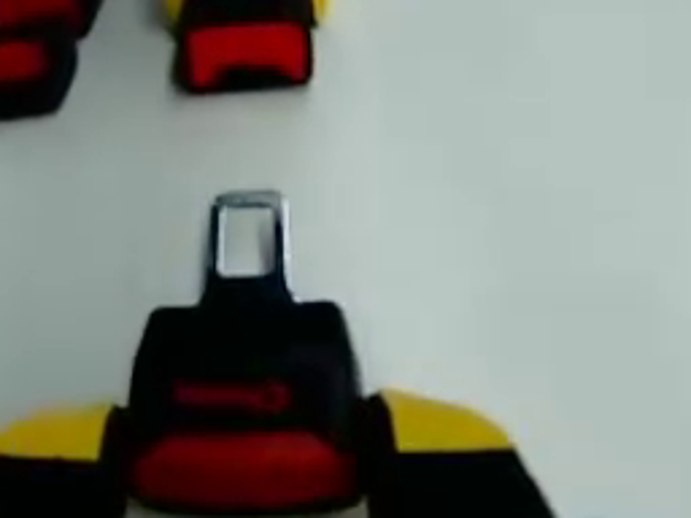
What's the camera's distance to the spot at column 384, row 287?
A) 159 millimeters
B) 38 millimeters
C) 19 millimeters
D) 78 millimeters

A)

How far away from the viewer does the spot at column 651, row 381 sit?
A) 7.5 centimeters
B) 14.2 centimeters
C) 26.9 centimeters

B)

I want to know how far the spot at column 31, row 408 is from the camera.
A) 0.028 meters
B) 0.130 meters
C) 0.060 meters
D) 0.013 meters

B)

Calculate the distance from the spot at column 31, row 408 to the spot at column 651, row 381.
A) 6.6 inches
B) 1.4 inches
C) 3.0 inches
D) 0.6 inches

A)

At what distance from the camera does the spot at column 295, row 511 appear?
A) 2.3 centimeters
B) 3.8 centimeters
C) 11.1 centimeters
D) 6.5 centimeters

C)

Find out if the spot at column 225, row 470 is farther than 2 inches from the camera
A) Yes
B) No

A)

